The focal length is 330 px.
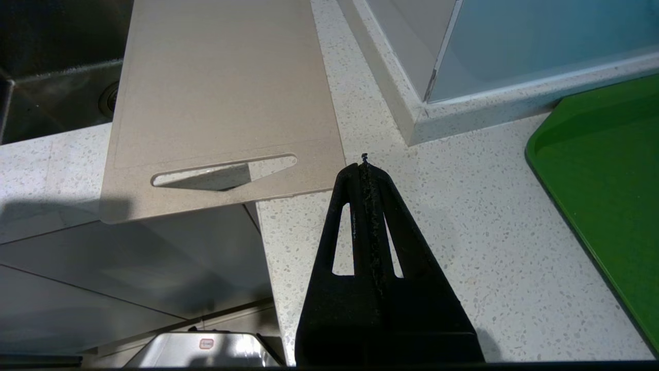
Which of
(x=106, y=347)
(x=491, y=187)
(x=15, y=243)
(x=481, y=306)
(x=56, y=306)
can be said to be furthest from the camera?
(x=106, y=347)

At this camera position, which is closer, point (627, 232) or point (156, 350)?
point (627, 232)

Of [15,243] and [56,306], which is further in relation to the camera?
[56,306]

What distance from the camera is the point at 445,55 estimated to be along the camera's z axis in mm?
282

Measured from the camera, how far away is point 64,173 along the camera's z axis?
374 mm

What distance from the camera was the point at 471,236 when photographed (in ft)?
0.99

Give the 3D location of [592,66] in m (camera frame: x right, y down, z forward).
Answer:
(0.280, -0.129, 0.346)

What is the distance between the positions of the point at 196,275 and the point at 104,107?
0.40 metres

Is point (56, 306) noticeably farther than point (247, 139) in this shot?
Yes

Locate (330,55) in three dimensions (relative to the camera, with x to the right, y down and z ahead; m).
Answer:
(0.003, -0.182, 0.457)

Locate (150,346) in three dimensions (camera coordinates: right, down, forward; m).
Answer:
(-0.470, 0.420, 0.873)

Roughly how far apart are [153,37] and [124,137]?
6.82 inches

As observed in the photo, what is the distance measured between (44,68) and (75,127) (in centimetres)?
18.4

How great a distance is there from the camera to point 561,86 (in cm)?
34.2

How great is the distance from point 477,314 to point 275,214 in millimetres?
198

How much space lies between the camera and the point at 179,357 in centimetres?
85.3

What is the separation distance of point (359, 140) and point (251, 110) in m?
0.14

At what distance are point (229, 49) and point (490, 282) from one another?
1.388 feet

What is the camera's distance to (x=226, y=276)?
0.64 meters

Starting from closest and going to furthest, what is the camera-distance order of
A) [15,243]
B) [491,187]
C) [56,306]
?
[491,187], [15,243], [56,306]

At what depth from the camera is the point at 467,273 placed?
0.28 metres

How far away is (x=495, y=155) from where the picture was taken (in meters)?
0.35

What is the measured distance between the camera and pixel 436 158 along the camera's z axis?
0.35 meters
